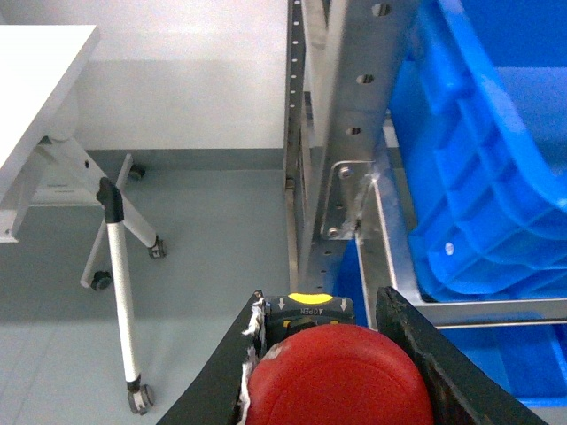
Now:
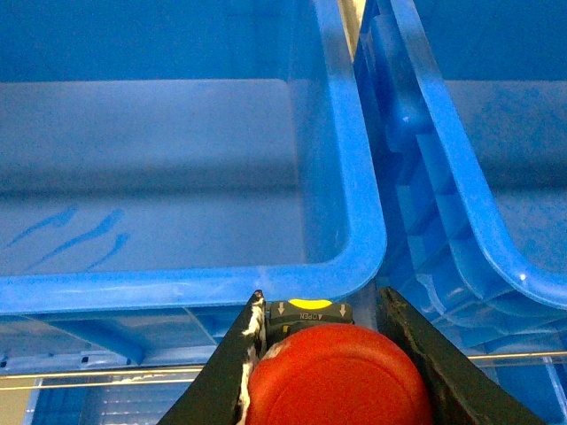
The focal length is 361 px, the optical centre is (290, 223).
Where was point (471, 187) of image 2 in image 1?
[513, 134]
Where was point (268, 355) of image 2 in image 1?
on the gripper
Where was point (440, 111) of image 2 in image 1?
[481, 76]
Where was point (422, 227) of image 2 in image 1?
[461, 181]
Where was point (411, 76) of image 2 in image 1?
[452, 50]
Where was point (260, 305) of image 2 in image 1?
on the gripper
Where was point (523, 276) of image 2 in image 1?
[562, 199]
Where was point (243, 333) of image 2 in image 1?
on the gripper
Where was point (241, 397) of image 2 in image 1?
on the gripper
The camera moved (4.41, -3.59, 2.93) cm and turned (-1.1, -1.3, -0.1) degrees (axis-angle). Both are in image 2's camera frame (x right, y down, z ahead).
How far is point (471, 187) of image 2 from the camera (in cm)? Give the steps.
Same point in image 1: (513, 134)
Lens distortion: small
Corrected for the turn = (513, 134) rotated by (1.1, 1.3, 0.1) degrees = (526, 126)
Shift in y = 126 - 187 = -61 px
Pixels from centre = 126 - 223 = -97 px
Depth = (focal length * move down - pixels from centre * move ahead) / shift = (361 * (-3.59) - (-97) * 2.93) / (-61) = (-1295.99 - (-284.21)) / (-61) = -1011.78 / (-61) = 16.6 cm
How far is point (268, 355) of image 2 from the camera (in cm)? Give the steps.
Same point in image 1: it moves with the camera, so can't triangulate
Depth by eye ~ 7.0 cm
